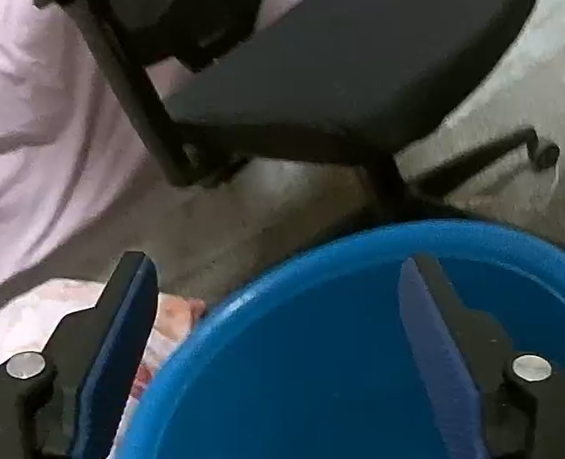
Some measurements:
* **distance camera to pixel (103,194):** 1059mm
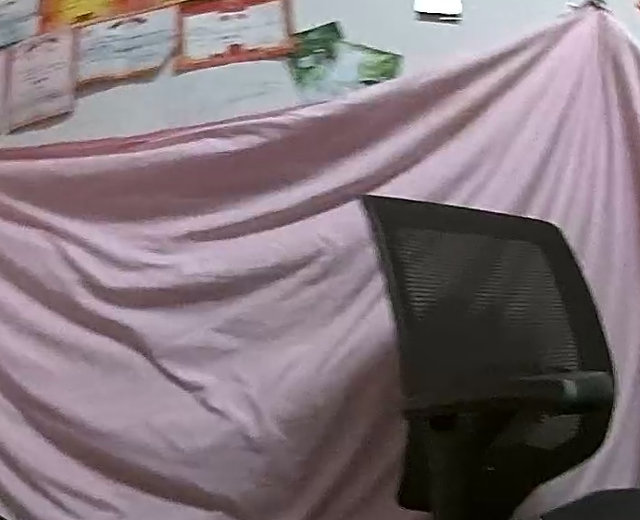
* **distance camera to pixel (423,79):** 1157mm
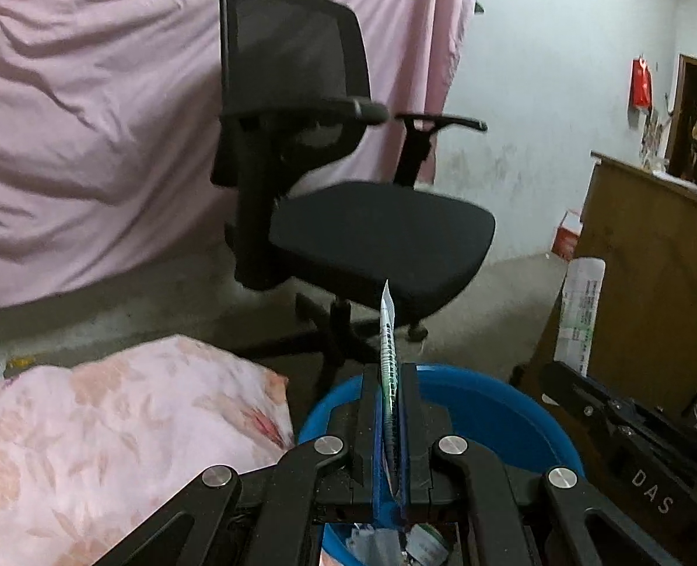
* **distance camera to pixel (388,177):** 1156mm
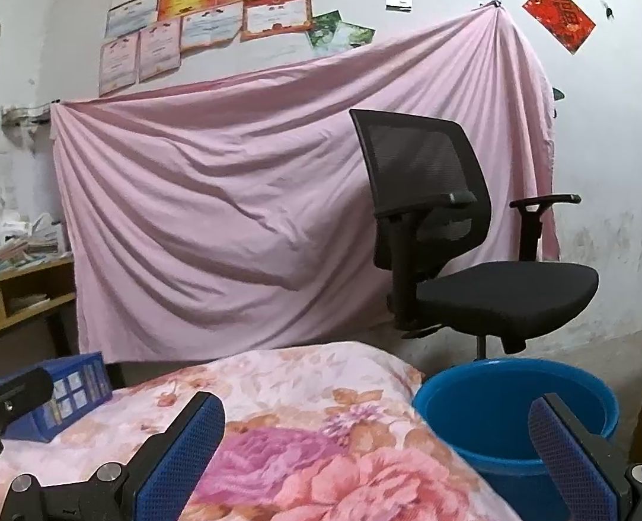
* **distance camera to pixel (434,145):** 1033mm
